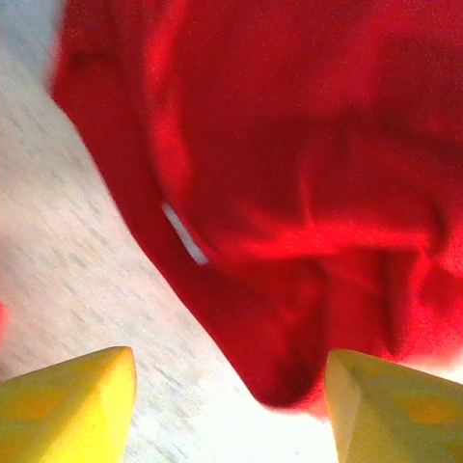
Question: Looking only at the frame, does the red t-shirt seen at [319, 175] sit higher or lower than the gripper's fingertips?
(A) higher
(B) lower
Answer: A

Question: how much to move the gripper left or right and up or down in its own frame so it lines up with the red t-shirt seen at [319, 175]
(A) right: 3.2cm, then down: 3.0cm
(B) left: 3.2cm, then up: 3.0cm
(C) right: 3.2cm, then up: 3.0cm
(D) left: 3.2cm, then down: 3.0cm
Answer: C

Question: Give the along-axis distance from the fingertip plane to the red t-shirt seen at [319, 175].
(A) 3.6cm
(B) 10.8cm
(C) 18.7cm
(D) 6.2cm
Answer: D

